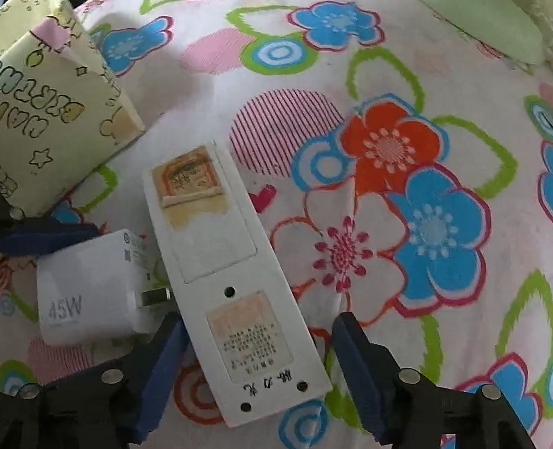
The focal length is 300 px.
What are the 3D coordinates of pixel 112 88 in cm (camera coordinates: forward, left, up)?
(12.1, 8.1, 7.0)

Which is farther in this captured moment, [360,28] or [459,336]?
[360,28]

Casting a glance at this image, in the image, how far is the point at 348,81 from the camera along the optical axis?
0.167 m

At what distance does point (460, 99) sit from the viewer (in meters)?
0.162

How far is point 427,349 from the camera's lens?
0.115m

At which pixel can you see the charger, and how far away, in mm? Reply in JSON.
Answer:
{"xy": [94, 293], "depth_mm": 107}

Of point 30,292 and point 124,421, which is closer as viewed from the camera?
point 124,421

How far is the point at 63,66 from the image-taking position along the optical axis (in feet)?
0.300

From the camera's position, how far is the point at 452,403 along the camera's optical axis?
62 mm

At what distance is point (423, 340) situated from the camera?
0.117m

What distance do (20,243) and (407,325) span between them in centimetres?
18.0

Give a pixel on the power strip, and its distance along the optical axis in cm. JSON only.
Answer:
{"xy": [233, 278], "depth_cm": 11.1}

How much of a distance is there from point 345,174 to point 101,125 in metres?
0.132

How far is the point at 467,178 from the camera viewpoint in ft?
0.467

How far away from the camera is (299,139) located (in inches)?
6.07

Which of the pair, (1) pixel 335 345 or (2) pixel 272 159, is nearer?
(1) pixel 335 345

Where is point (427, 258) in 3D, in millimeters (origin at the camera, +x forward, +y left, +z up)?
(129, -73, -16)

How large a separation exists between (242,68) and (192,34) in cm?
6.9

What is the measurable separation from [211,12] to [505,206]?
0.265 m
